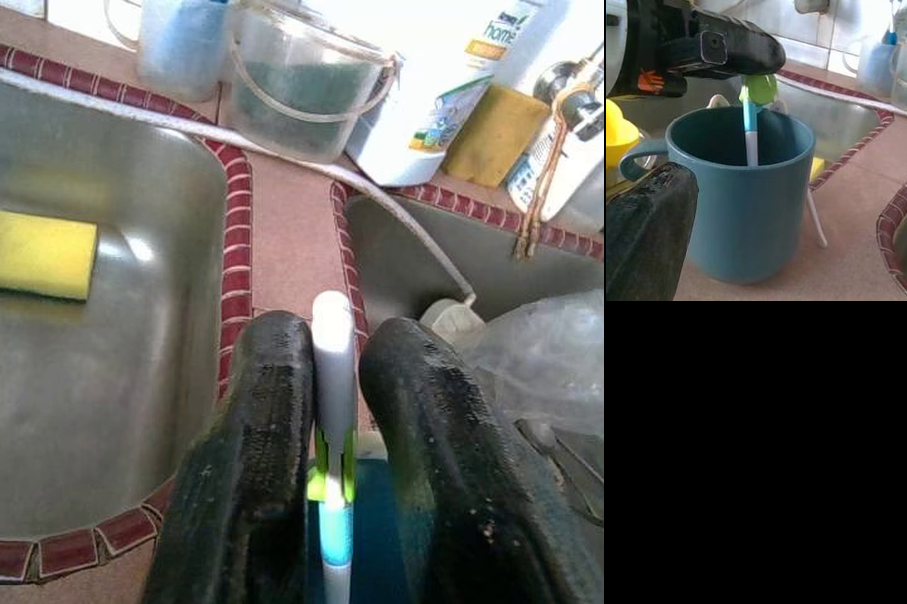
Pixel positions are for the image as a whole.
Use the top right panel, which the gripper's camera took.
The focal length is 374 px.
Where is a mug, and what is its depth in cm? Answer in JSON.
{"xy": [740, 190], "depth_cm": 18.6}
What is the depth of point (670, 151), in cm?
19.4
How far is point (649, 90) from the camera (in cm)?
16.3
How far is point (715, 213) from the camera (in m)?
0.195
